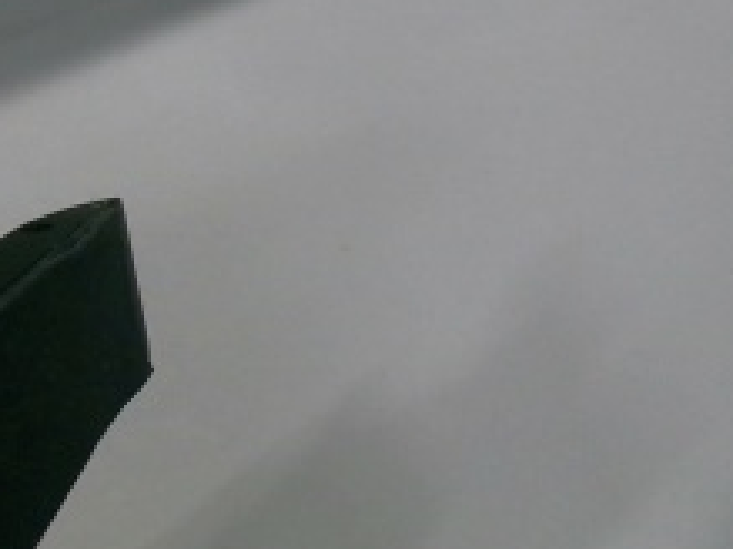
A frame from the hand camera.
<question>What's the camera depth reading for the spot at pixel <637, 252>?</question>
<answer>170 millimeters</answer>
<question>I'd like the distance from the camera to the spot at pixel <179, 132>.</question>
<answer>184 millimeters</answer>
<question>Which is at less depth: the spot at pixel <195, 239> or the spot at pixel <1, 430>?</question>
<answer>the spot at pixel <1, 430></answer>
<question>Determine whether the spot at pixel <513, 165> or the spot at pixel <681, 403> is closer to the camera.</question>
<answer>the spot at pixel <681, 403></answer>
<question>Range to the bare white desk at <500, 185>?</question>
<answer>179 millimeters</answer>
